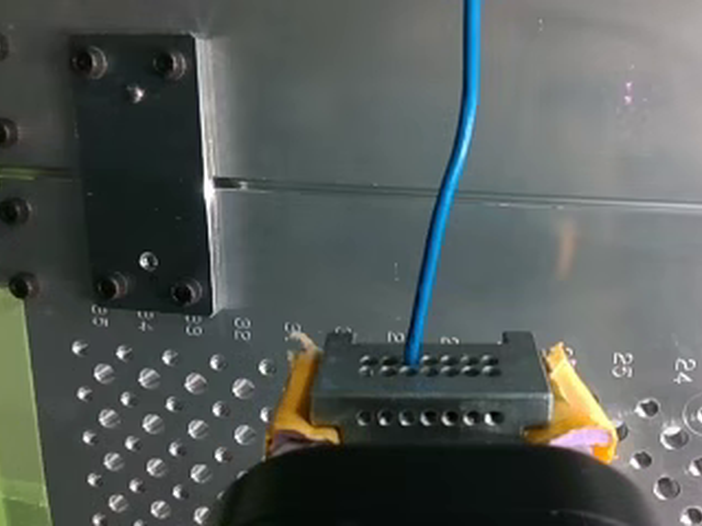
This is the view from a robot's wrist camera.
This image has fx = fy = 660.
[request] how long is the small bracket plate located at 134,71
Tell me briefly.
[reply] Estimated 9.8 cm.
